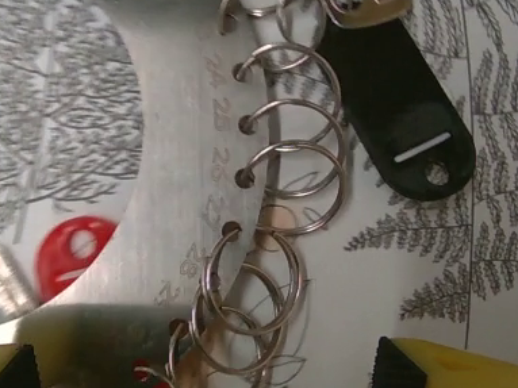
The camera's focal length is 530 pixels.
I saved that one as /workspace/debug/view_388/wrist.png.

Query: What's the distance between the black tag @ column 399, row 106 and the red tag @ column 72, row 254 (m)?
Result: 0.081 m
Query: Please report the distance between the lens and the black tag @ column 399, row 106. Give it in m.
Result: 0.122 m
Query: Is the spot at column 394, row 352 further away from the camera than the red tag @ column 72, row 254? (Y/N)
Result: N
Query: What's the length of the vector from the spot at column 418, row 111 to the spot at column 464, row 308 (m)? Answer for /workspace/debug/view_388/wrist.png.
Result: 0.046 m
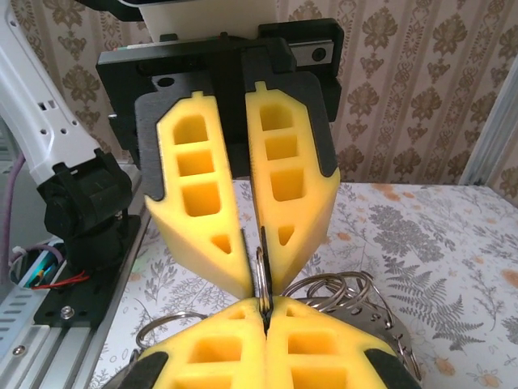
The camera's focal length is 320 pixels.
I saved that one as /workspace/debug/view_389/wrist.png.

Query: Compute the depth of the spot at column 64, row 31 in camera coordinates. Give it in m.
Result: 0.553 m
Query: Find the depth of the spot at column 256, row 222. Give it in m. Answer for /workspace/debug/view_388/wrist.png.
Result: 0.120 m
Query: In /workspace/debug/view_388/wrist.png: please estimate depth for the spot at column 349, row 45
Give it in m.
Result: 0.122 m
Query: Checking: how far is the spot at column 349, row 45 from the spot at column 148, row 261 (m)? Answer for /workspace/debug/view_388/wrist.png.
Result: 0.067 m
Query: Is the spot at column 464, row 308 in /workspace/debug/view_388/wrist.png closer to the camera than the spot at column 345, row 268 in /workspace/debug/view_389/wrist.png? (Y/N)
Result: Y
